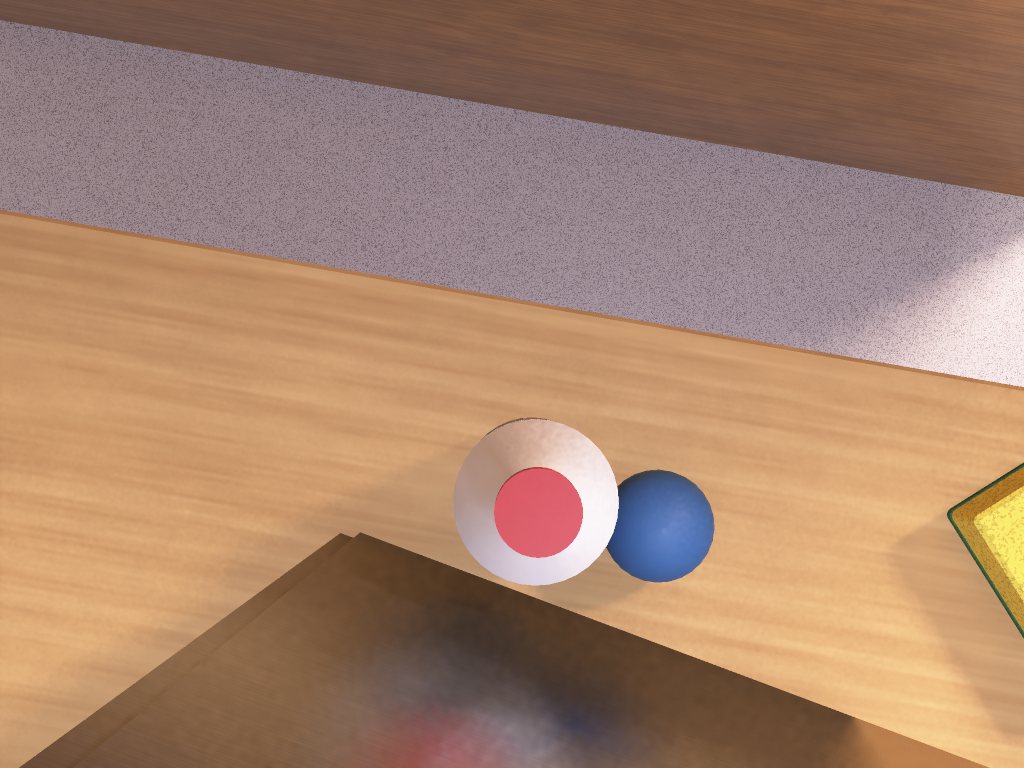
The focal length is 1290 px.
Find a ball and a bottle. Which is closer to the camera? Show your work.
Ball: pixel (661, 526), depth ~ 54.6 cm
Bottle: pixel (535, 501), depth ~ 43.3 cm
Depths: 43.3 < 54.6
Answer: bottle
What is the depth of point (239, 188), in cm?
138.3
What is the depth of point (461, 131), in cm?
138.4
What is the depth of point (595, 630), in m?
0.563
